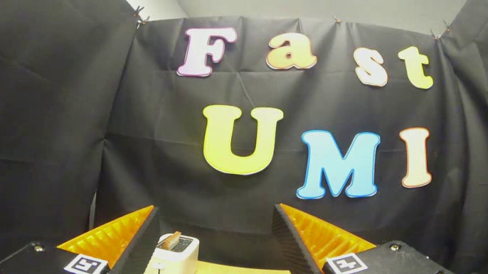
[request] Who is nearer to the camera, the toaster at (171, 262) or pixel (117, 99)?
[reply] the toaster at (171, 262)
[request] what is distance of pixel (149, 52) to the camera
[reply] 106.1 centimeters
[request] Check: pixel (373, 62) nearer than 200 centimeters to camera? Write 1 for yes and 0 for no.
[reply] 1
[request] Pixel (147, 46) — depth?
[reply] 107.6 centimeters
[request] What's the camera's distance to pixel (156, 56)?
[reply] 105.2 centimeters
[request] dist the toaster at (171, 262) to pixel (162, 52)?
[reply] 105.3 centimeters
